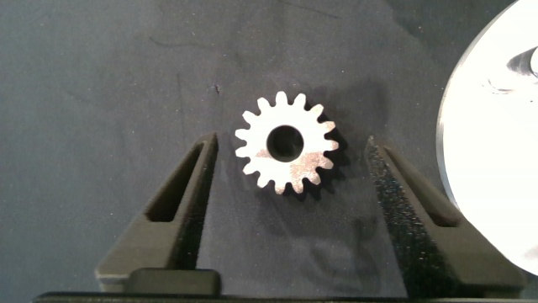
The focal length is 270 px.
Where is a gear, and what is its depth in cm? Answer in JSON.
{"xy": [287, 146], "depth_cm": 13.2}
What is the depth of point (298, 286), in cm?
14.3
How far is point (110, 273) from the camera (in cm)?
6.2
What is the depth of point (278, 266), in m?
0.143
